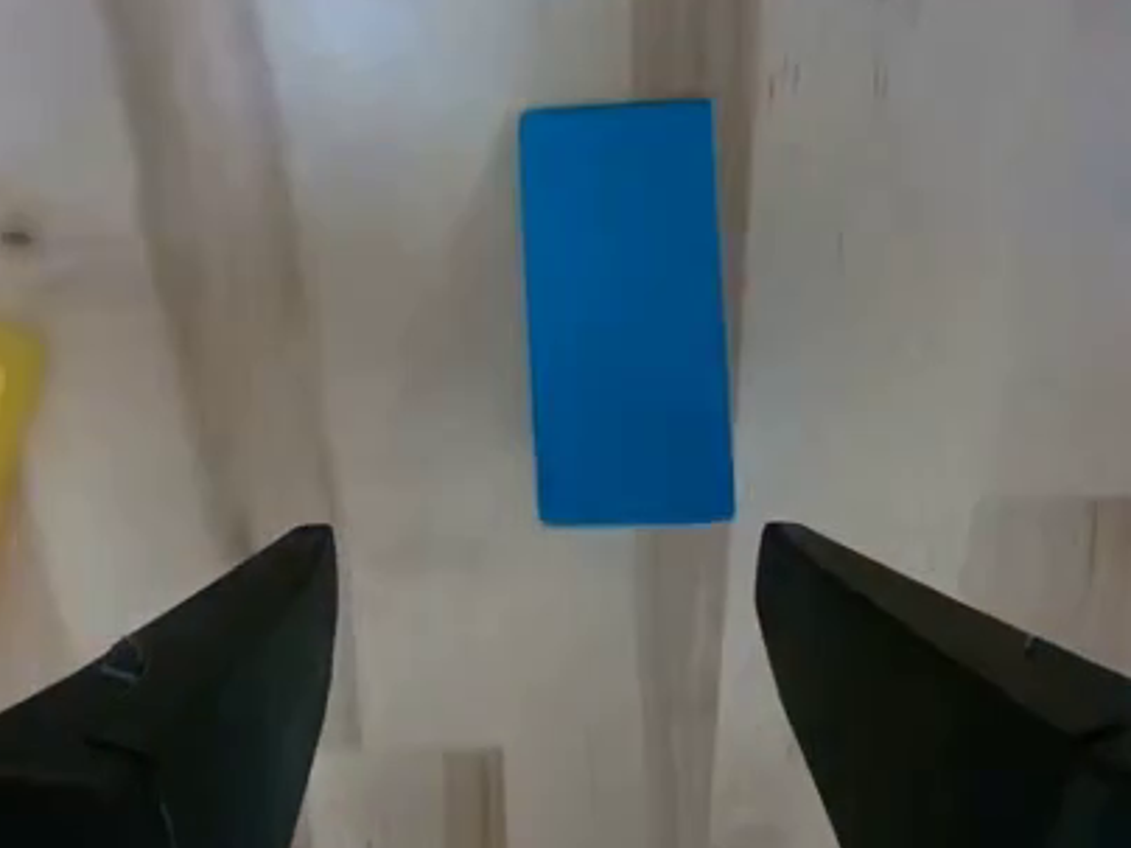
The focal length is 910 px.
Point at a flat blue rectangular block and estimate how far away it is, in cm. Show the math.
Pixel: (625, 312)
Edges: (616, 105), (635, 527)
Apparent size = √((635 - 616)² + (527 - 105)²) = 422 px
Actual size ≈ 5.9 cm
Depth = focal length · actual size / apparent size = 910 · 5.9 / 422 = 12.7 cm
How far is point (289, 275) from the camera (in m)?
0.147
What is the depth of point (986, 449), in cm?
15.6
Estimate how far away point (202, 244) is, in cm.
14.5
